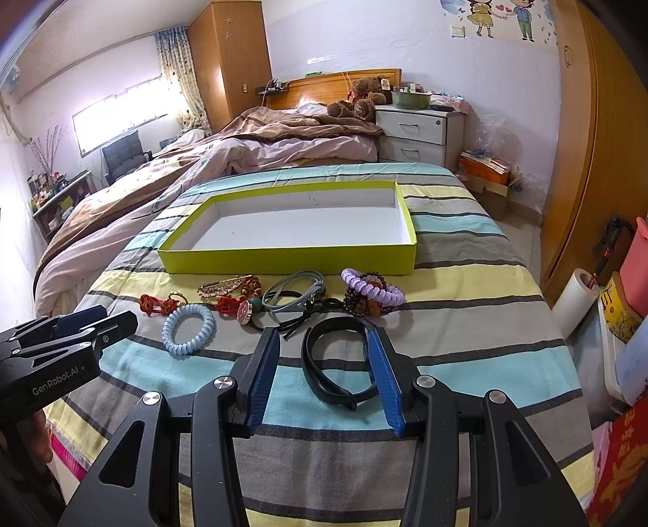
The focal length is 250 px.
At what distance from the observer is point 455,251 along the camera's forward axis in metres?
0.23

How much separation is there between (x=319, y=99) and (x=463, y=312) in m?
2.13

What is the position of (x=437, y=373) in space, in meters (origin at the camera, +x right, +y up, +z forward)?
(0.078, -0.068, 0.145)

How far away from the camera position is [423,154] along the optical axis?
1086mm

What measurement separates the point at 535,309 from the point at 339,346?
18.4 cm

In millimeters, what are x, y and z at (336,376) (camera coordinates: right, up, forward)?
(10, -69, 155)

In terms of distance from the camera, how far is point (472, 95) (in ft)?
3.30

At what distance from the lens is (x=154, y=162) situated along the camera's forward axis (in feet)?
4.86

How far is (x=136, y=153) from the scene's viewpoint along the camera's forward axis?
1838 millimetres

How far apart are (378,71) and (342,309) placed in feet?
5.81

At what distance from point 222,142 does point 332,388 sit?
917mm

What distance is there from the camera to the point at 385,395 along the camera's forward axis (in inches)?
3.22

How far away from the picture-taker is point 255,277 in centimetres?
22.8

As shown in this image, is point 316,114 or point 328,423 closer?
point 328,423

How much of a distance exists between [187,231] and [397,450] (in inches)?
13.20

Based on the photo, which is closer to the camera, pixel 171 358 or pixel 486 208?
pixel 171 358

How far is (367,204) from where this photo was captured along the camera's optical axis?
0.33 meters

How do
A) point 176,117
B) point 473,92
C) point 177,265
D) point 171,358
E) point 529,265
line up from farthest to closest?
point 176,117 → point 473,92 → point 529,265 → point 177,265 → point 171,358

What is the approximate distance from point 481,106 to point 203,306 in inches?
65.75

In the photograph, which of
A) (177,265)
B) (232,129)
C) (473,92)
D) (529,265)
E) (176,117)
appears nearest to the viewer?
(177,265)

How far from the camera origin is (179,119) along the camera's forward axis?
212.9cm

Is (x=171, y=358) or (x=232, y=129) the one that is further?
(x=232, y=129)

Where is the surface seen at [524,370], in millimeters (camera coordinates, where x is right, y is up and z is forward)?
(148, -72, 127)
